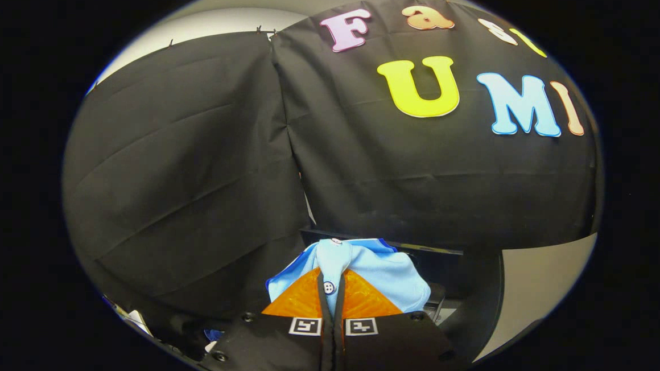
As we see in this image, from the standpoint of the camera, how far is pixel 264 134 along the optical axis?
787mm

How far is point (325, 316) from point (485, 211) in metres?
0.88

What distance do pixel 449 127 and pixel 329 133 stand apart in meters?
0.52

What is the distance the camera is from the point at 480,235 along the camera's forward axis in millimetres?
640

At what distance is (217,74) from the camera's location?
1.909 ft

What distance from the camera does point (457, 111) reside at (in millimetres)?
562

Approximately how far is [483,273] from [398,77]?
1.21m

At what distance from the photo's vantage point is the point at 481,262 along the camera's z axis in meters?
0.66

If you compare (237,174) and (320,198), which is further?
(320,198)

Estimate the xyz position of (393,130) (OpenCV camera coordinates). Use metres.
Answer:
(0.264, -0.268, 0.723)

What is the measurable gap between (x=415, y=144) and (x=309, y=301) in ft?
2.52

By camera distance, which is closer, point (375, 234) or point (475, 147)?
point (475, 147)

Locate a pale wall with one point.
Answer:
[541, 284]

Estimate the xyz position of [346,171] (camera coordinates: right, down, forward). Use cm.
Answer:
(7.7, -7.4, 85.6)

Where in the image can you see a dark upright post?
[481, 301]

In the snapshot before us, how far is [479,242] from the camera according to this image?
650 millimetres

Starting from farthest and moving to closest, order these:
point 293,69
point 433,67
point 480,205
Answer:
point 293,69 → point 480,205 → point 433,67

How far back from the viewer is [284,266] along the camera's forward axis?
2.872 ft

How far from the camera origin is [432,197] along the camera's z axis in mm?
733

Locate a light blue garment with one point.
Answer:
(376, 269)
